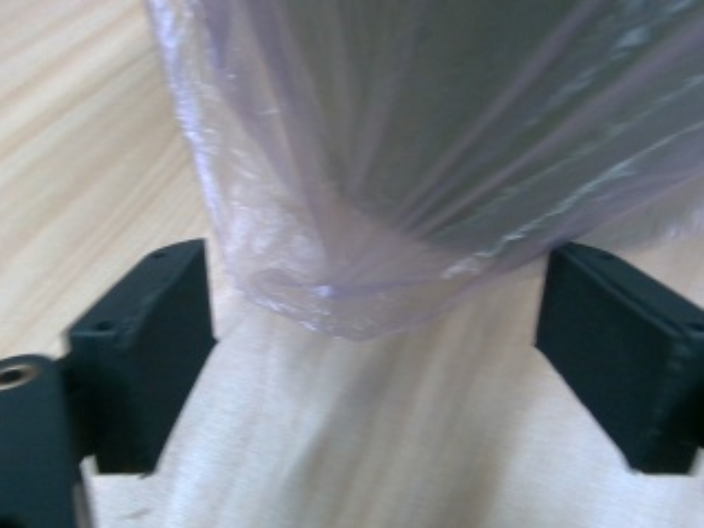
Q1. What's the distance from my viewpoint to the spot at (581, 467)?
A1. About 11.9cm.

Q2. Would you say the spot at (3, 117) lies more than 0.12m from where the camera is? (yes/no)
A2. Yes

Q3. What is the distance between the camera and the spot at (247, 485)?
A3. Somewhere near 12.4cm.

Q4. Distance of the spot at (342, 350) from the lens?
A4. It's roughly 14.3cm from the lens.

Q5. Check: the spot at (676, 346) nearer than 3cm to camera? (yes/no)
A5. No

